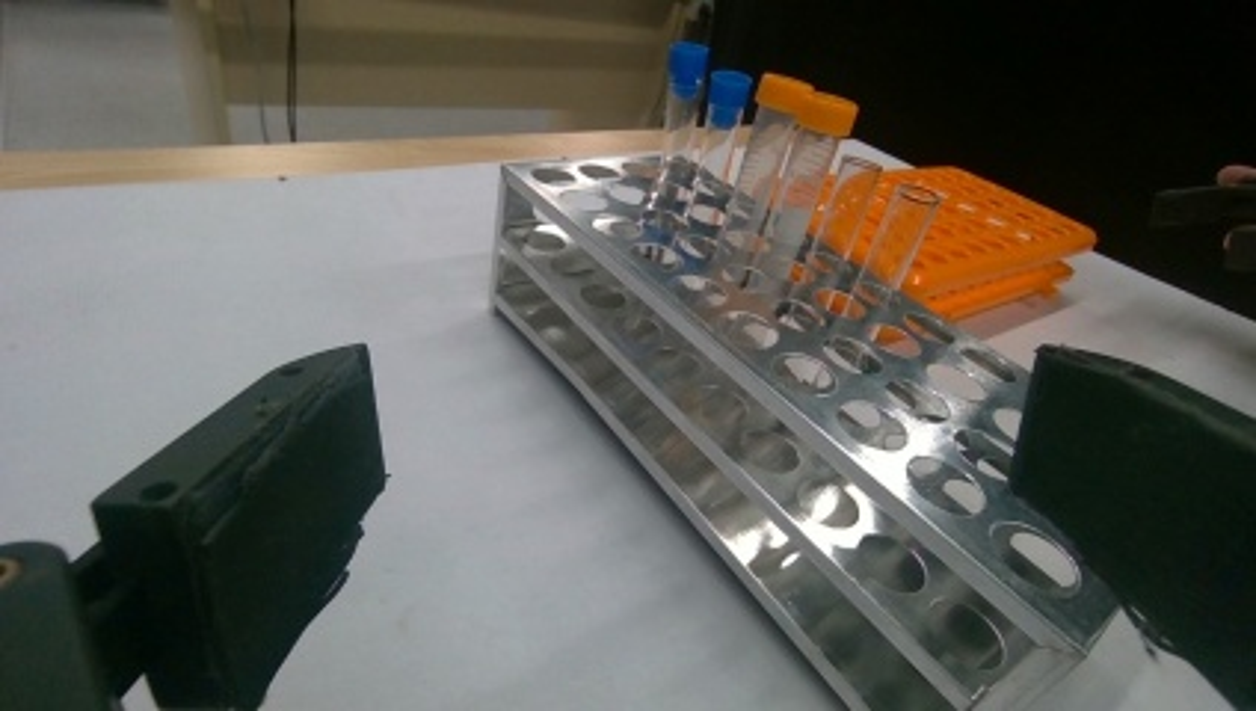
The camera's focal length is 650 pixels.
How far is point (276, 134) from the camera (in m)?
1.418
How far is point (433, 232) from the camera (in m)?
0.358
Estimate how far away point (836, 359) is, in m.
0.194
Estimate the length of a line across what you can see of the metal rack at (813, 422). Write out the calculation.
Real span ≈ 23.8 cm
Opposite edges: (602, 160), (1059, 677)
Span in pixels = sqrt((1059 - 602)^2 + (677 - 160)^2) = 690 px
